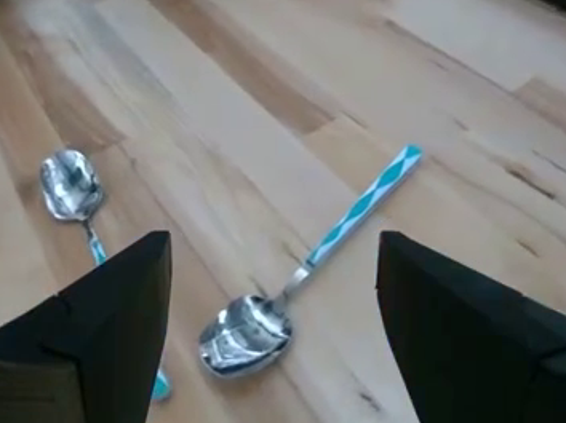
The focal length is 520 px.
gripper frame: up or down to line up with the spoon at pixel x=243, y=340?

Down

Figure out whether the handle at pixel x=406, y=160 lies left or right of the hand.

Right

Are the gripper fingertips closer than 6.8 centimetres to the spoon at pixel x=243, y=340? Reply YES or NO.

NO

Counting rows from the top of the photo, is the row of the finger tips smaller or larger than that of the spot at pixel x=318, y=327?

Smaller

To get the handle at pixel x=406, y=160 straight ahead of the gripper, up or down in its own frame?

Down

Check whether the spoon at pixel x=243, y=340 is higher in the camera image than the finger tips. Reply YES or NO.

NO

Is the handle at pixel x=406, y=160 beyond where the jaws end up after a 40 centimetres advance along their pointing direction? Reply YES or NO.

NO

